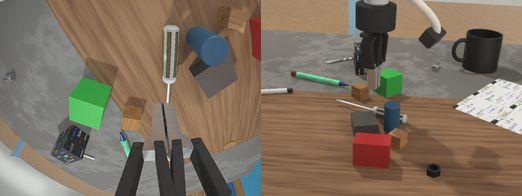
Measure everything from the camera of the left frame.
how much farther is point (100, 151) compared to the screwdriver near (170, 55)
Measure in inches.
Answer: 6.7 inches
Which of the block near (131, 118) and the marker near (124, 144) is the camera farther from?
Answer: The marker
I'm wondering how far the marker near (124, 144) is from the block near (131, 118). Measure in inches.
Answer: 3.5 inches
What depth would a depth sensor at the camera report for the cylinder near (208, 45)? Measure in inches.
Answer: 3.4 inches
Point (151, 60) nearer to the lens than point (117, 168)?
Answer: Yes
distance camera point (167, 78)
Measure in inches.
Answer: 5.8 inches
